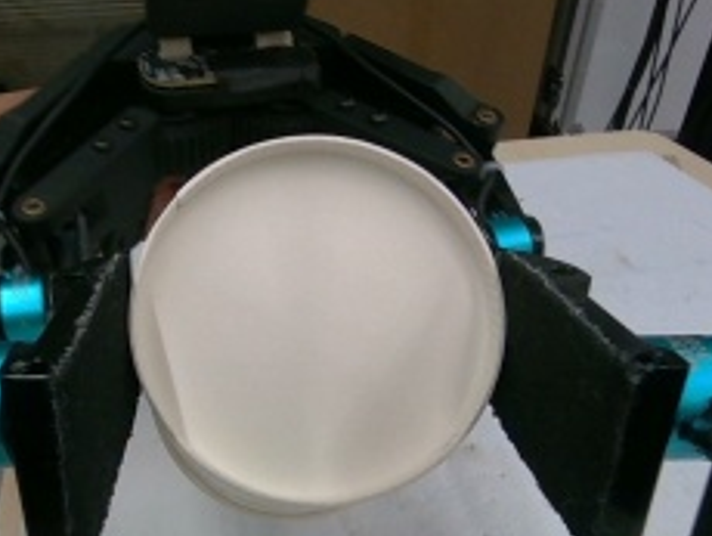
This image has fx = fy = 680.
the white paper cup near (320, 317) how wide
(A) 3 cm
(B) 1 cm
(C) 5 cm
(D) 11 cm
(C)
